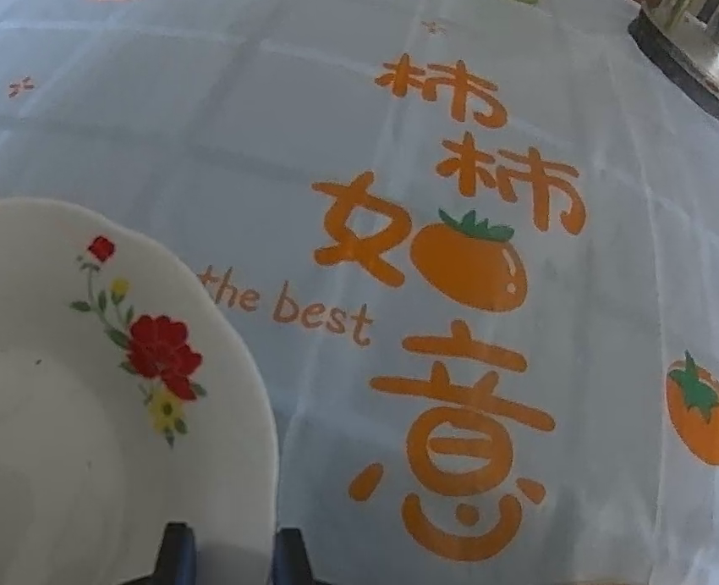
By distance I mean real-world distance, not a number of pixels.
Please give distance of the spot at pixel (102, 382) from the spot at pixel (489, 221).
About 7.5 in.
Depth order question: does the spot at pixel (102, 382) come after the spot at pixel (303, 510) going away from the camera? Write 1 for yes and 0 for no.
0
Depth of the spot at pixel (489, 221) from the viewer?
About 9.8 in.
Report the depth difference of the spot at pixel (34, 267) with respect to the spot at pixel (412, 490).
About -1.6 in.
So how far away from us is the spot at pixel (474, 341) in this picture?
About 8.4 in.
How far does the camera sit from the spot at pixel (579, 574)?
About 6.8 in.
